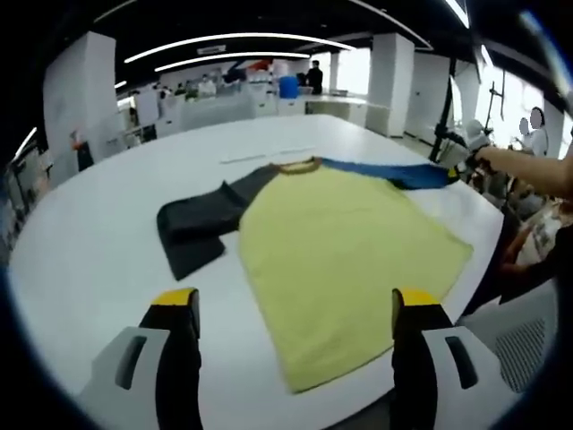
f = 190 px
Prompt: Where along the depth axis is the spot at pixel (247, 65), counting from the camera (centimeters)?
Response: roughly 477.2 cm

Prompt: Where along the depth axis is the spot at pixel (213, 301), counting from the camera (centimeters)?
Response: roughly 19.0 cm

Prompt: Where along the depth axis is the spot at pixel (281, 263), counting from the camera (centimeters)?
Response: roughly 23.8 cm

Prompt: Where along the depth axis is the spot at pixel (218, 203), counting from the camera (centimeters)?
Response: roughly 32.7 cm

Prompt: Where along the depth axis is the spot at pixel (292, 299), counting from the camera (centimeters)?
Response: roughly 19.7 cm

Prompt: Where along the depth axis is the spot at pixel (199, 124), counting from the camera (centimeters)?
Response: roughly 92.5 cm

